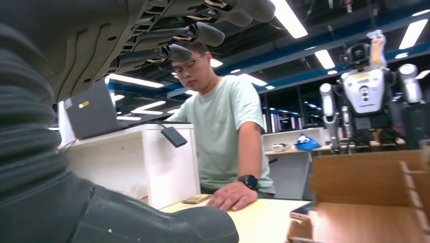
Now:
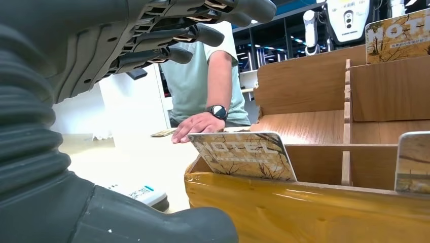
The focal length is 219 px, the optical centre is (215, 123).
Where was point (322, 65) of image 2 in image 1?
[377, 164]
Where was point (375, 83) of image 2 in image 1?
out of view
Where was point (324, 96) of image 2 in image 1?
[382, 192]
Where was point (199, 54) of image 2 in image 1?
[229, 121]
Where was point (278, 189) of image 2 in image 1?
out of view
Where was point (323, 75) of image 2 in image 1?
[379, 172]
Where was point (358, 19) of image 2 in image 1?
[374, 93]
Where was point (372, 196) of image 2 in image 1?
out of view
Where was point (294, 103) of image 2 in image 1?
[351, 194]
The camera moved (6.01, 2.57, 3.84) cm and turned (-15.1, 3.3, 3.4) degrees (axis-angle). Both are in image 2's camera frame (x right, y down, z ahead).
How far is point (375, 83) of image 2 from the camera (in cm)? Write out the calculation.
Same point in image 1: out of view, so can't triangulate
Depth ≈ 17.1 cm
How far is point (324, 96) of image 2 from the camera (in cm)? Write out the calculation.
Same point in image 1: (382, 192)
Lens distortion: small
With the camera's turn undone = (382, 192) rotated by (15.1, -3.3, -3.4) degrees = (359, 122)
Disparity in x = 359 − 324 = 35 px
Pixels from centre = 359 − 215 = 144 px
Depth = (focal length × move right − pixels from centre × move ahead) / disparity = (219 × 6.01 − 144 × 3.84) / 35 = (1316.19 − 552.96) / 35 = 763.23 / 35 = 21.8 cm
